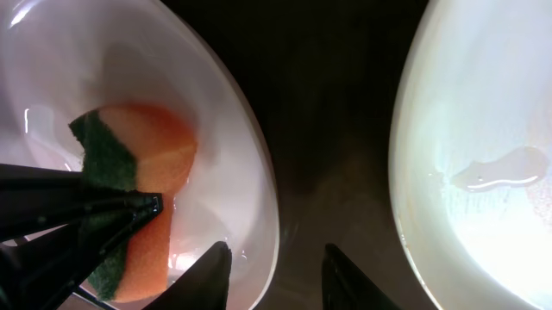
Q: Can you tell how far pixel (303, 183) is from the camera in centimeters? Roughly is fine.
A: About 12 cm
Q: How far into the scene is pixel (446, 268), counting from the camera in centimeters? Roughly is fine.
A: About 10 cm
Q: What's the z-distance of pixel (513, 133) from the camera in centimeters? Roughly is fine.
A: About 8 cm
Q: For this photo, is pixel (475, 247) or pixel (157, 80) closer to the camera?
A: Pixel (475, 247)
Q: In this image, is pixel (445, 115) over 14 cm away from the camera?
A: No
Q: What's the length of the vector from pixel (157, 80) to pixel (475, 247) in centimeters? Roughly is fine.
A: About 14 cm
